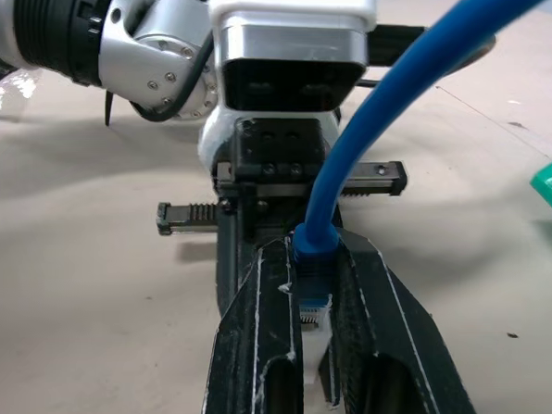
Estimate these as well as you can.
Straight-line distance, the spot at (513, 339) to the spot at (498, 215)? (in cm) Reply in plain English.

The distance separating the spot at (513, 339) and the spot at (498, 215) is roughly 7.5 cm.

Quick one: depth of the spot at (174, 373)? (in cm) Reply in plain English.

In camera coordinates, the spot at (174, 373) has a depth of 12.3 cm.

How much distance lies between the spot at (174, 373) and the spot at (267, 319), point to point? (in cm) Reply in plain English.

From the spot at (174, 373) to the spot at (267, 319) it is 7.7 cm.

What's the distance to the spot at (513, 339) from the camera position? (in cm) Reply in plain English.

Seen from the camera, the spot at (513, 339) lies at a depth of 13.5 cm.

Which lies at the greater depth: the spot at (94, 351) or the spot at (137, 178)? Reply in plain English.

Of the spot at (94, 351) and the spot at (137, 178), the camera is farther from the spot at (137, 178).

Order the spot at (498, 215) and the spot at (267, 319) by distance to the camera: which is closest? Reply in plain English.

Between the spot at (498, 215) and the spot at (267, 319), the lens is nearest to the spot at (267, 319).

